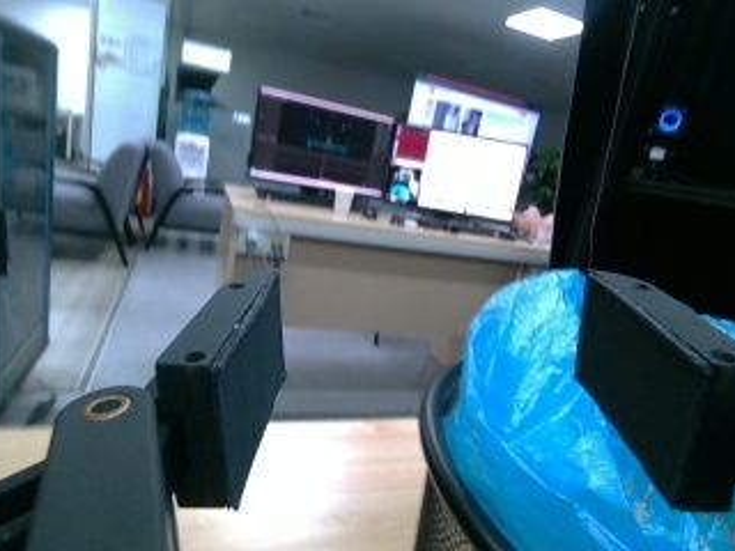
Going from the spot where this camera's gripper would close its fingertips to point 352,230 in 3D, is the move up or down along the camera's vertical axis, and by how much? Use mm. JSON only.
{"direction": "up", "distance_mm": 163}

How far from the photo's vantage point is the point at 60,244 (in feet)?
10.564

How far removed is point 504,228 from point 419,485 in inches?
72.14

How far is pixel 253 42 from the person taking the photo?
4.424 metres

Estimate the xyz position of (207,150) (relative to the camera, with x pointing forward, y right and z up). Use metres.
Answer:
(4.349, -1.369, 1.079)

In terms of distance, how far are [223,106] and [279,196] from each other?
2894 mm

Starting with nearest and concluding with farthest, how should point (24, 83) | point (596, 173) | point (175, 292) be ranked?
point (24, 83)
point (596, 173)
point (175, 292)

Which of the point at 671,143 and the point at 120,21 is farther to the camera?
the point at 120,21

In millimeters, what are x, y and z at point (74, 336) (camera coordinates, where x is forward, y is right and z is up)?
(2080, -1195, -249)

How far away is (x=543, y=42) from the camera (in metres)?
4.376

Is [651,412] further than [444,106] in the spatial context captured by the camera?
No

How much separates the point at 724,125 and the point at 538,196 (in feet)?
10.077

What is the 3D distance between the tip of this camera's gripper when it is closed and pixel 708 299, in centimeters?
157.7

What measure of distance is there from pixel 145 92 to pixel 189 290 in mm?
2360

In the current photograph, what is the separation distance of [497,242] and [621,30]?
0.848 meters

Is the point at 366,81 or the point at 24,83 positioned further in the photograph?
the point at 366,81

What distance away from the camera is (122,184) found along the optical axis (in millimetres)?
3141

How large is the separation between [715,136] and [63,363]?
7.399ft

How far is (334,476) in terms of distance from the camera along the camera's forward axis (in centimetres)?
55.4

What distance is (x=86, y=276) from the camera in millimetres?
2749

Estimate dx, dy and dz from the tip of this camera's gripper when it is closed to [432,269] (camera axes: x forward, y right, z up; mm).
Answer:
(1755, 233, 29)

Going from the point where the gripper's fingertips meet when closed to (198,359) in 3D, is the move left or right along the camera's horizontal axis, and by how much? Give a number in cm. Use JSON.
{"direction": "left", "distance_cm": 3.8}

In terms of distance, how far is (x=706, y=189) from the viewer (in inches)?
51.29

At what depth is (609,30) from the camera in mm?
1439

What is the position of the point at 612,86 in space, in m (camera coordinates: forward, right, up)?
(1.478, 0.745, 0.577)

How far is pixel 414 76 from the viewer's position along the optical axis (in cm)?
475.9

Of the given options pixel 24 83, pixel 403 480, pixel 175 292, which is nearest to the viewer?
pixel 403 480
